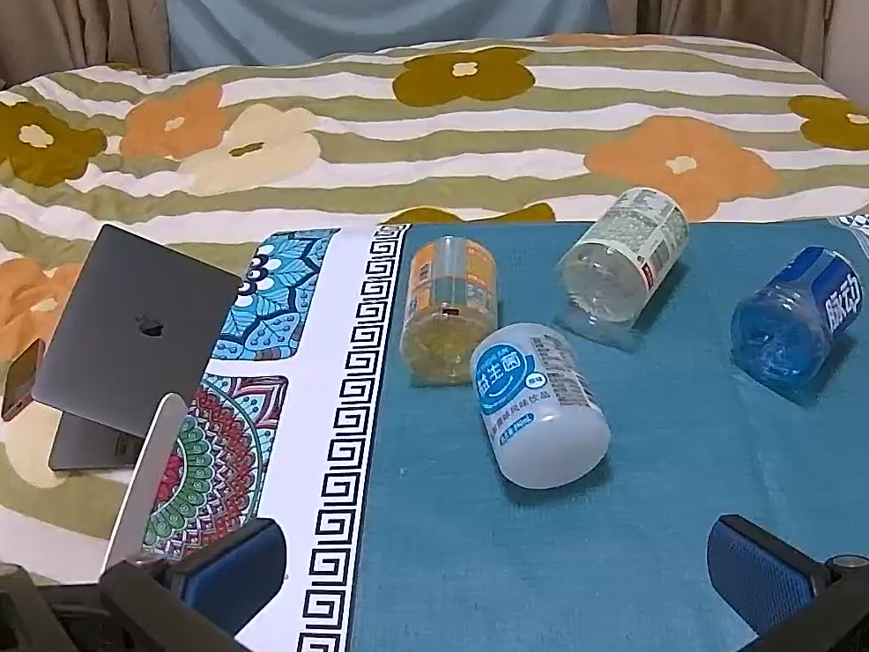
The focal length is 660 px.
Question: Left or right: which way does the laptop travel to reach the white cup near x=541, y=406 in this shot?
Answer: right

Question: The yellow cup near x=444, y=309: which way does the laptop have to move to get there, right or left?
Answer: right

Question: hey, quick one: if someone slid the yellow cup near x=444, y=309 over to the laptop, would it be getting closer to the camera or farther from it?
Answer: farther

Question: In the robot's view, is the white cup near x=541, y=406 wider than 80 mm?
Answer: Nope.

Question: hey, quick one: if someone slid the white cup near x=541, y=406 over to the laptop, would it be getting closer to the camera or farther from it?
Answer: farther

